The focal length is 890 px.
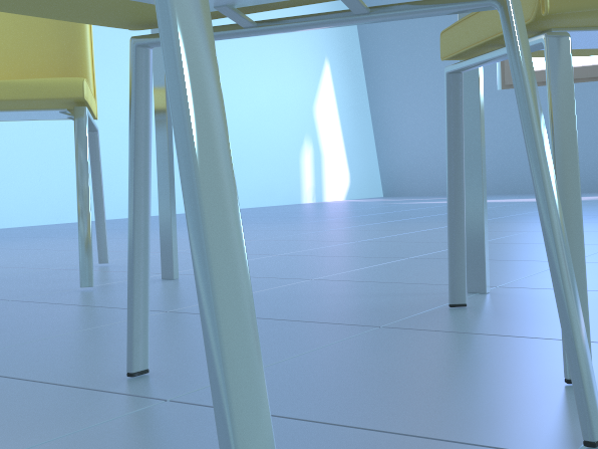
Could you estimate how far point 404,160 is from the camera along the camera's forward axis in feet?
21.2

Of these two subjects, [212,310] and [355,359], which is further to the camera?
[355,359]

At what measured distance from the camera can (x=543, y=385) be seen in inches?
30.8

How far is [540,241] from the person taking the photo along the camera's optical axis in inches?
87.9

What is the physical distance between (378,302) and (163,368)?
467mm

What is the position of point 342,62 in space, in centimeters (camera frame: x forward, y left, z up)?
(635, -31, 116)

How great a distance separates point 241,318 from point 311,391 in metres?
0.47

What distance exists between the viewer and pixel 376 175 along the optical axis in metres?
6.54

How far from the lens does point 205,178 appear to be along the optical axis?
13.0 inches

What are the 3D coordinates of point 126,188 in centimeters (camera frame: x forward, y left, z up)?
(458, 88, 19)

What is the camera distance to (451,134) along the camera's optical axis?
3.92 feet

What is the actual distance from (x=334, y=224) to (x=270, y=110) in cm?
235

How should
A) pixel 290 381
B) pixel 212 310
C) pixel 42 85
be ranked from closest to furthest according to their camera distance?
pixel 212 310 → pixel 290 381 → pixel 42 85

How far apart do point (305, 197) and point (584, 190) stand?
71.3 inches

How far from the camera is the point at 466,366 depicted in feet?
2.85

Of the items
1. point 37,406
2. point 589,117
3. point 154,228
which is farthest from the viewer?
point 589,117

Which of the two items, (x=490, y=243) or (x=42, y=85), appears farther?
(x=490, y=243)

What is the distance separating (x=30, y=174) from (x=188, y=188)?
3973 millimetres

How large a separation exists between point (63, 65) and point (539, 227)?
1524 millimetres

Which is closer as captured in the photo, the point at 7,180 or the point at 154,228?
the point at 154,228

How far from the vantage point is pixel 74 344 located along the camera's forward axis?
3.51 feet

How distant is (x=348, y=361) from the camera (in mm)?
912

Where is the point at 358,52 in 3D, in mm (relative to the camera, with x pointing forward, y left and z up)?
(6570, -444, 1274)
